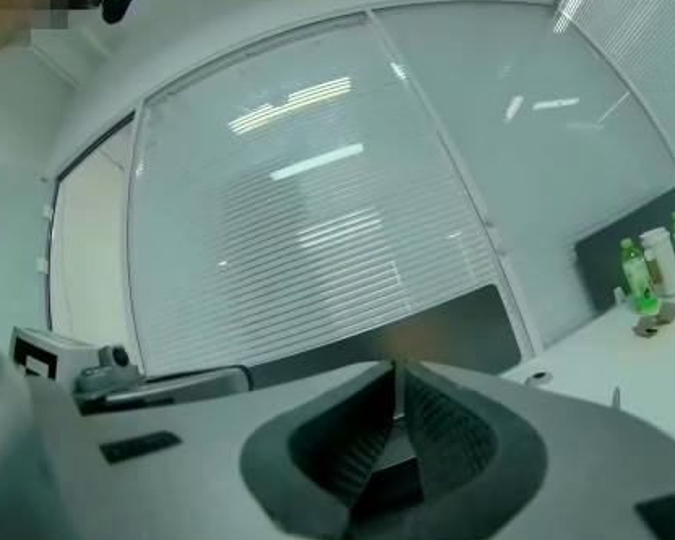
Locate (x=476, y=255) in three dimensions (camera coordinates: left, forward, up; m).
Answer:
(-0.391, 0.620, 0.037)

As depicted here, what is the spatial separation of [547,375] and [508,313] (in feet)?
0.656

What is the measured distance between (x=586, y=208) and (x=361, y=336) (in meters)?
0.862

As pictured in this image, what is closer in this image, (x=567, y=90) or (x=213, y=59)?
(x=567, y=90)

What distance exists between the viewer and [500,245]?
597 mm

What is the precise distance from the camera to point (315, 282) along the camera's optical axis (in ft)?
2.333

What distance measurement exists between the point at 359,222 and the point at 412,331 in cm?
34.1

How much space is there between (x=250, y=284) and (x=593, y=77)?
1782 mm

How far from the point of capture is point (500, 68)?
2.180 feet

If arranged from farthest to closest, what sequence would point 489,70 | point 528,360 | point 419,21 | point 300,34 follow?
point 300,34
point 419,21
point 489,70
point 528,360

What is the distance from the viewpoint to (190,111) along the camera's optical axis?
0.946 metres

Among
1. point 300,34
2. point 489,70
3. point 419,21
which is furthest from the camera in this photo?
point 300,34

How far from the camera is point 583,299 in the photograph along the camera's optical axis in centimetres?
52.3

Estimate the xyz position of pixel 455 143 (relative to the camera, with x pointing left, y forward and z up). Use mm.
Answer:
(-369, 665, 413)

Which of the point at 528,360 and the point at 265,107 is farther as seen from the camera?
the point at 265,107

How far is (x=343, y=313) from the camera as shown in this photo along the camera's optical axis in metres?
0.683

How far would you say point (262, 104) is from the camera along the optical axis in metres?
0.860

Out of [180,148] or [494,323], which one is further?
[180,148]

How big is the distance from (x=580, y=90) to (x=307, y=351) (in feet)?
4.990

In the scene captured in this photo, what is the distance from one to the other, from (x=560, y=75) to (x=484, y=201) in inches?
33.90

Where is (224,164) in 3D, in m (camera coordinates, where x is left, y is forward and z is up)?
(0.425, 0.843, 0.371)

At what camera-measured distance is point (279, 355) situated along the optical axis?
70.1 centimetres

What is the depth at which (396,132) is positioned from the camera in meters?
0.723
